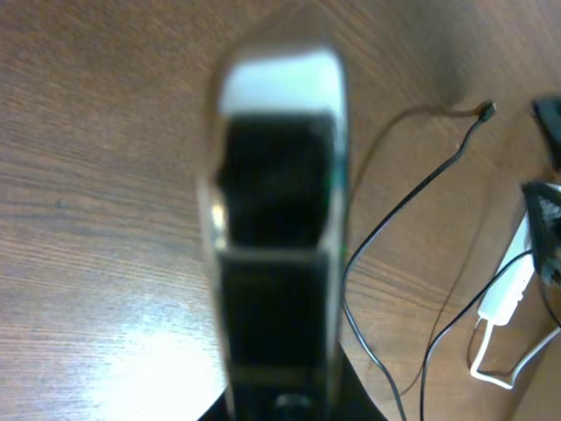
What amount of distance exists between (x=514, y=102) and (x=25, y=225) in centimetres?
45.5

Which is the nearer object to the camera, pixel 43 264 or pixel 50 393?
pixel 43 264

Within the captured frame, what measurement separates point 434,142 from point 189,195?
233 millimetres

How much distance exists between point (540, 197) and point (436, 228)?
107 millimetres

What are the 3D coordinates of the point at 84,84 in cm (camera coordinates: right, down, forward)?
(-9.4, -6.1, 18.8)

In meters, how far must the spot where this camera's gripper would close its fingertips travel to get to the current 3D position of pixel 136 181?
0.155

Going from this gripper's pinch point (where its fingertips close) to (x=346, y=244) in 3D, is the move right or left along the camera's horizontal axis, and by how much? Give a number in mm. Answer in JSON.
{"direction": "right", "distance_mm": 52}

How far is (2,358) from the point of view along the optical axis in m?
0.207

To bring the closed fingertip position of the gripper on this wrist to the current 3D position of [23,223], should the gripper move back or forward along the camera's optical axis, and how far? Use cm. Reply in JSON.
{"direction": "forward", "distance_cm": 9.8}

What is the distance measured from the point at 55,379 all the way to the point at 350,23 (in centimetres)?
28.8

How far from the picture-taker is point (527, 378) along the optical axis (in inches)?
29.29

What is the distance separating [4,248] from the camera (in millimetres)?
192

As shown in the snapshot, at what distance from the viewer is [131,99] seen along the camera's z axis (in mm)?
201

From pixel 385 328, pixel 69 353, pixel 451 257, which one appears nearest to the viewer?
pixel 69 353

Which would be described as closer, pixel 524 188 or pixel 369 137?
pixel 369 137

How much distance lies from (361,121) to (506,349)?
0.559 m

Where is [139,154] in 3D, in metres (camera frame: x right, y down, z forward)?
(-0.076, -0.030, 0.212)

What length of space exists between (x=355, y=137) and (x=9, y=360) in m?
0.257

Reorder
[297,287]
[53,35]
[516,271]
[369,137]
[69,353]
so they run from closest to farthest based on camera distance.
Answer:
1. [297,287]
2. [53,35]
3. [69,353]
4. [369,137]
5. [516,271]

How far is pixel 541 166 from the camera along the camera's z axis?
48.6 centimetres

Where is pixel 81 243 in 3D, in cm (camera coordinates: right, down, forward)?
(-10.6, 1.8, 21.0)

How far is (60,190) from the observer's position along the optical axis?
0.196 metres

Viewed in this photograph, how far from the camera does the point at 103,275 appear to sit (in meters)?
0.221

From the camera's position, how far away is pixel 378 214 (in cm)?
33.3

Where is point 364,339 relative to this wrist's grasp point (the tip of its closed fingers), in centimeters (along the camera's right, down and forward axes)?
(8.0, 9.7, 28.5)

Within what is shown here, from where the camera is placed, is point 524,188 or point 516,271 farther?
point 516,271

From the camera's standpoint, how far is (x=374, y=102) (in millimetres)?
291
